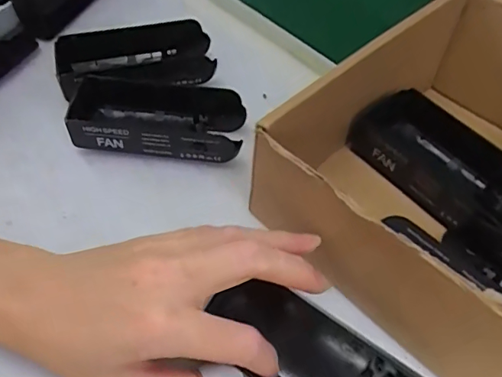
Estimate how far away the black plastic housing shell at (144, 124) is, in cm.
30.0
